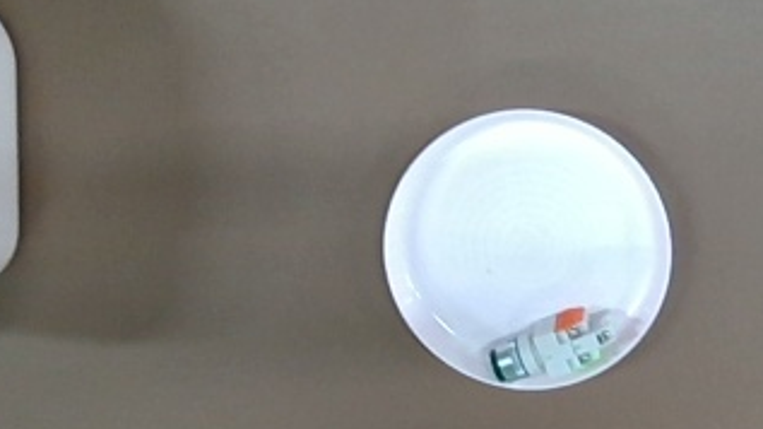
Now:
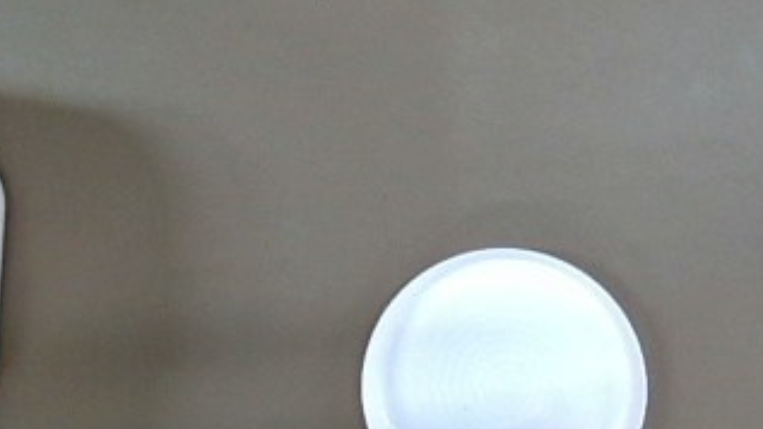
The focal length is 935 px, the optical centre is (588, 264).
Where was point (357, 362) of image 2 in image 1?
[379, 224]
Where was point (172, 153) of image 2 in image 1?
[182, 5]
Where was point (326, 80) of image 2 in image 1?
out of view
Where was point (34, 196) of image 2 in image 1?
[45, 51]
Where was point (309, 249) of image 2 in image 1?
[327, 108]
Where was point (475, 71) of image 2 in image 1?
out of view
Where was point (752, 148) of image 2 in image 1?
out of view
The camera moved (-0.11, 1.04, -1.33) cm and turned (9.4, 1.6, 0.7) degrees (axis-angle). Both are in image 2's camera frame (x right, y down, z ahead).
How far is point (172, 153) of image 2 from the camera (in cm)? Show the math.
In image 1: (182, 5)
Lens distortion: small
With the camera's turn undone = (182, 5) rotated by (-9.4, -1.6, -0.7) degrees = (161, 167)
Disparity in y = 167 − 153 = 14 px
Pixels from centre = 167 − 264 = -97 px
Depth = (focal length × move down − pixels from centre × move ahead) ÷ disparity = (935 × 1.04 − (-97) × (-1.33)) ÷ 14 = (972.4 − 129.01) ÷ 14 = 843.39 ÷ 14 = 60.2 cm
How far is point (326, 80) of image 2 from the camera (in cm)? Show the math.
In image 1: out of view, so can't triangulate
Depth by eye ≈ 60.3 cm
